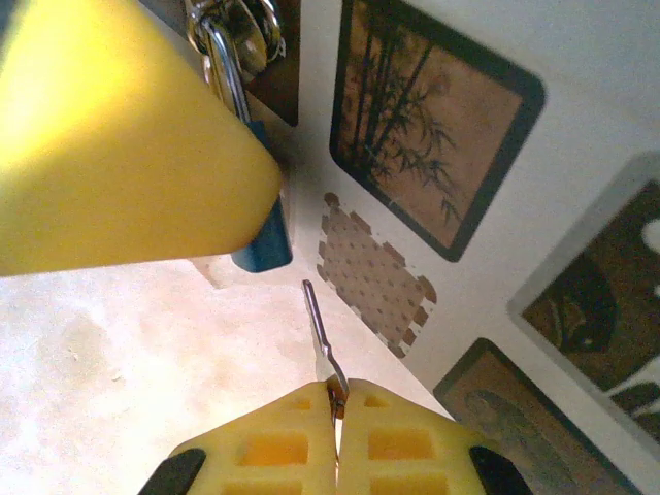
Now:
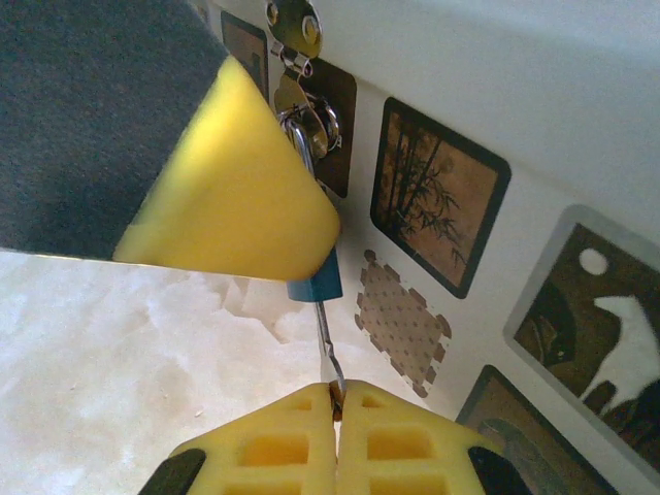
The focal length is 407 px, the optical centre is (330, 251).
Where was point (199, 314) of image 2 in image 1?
hidden
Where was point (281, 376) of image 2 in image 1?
[217, 329]
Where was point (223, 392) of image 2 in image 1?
[147, 349]
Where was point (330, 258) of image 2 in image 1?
moved
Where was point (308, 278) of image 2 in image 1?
moved
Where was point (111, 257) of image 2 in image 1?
out of view
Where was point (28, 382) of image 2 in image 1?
out of view
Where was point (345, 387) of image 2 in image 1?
on the gripper
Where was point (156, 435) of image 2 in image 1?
[65, 405]
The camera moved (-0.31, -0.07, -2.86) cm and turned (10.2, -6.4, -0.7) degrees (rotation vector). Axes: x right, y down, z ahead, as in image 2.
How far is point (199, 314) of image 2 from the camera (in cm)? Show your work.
Same point in image 1: hidden, so can't triangulate
Depth ≈ 17.9 cm
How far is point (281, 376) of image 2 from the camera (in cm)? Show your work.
Same point in image 1: (217, 329)
Lens distortion: small
Corrected for the turn = (217, 329) rotated by (-10.2, 6.4, 0.7) degrees = (259, 403)
Parallax in y = 403 − 376 = 27 px
Pixels from centre = 403 − 251 = 152 px
Depth = (focal length × move down − pixels from centre × move ahead) / parallax = (407 × (-0.07) − 152 × (-2.86)) / 27 = (-28.49 − (-434.72)) / 27 = 406.23 / 27 = 15.0 cm
